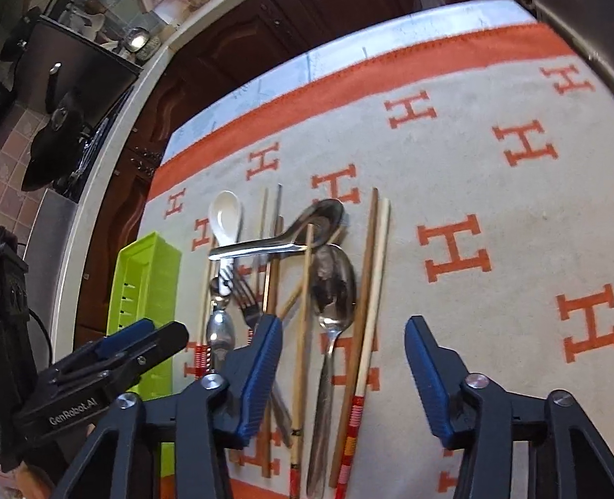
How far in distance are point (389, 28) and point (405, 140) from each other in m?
0.237

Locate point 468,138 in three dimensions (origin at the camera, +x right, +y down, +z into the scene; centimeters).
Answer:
(13.4, -9.5, 21.8)

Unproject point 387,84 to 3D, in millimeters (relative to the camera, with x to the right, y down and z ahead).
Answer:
(84, -182, 288)

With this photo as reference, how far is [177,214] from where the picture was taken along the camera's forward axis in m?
0.420

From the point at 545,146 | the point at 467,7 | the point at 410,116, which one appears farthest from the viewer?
the point at 467,7

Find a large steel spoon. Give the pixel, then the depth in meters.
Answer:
[336, 286], 0.216 meters

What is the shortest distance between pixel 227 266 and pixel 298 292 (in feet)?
0.295

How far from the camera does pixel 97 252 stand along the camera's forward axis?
50.8 cm

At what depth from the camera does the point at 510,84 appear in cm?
20.9

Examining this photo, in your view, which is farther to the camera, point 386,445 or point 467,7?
point 467,7

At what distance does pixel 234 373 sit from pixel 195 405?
1.9 centimetres

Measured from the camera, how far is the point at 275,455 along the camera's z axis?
8.41 inches

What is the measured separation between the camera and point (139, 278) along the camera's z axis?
1.357 feet

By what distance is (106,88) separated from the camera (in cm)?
74.0

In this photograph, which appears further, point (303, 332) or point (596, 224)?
point (303, 332)

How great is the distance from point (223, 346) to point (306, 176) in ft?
0.611

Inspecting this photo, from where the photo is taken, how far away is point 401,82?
279 mm

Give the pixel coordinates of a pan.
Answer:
(58, 129)

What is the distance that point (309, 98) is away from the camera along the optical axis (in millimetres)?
350
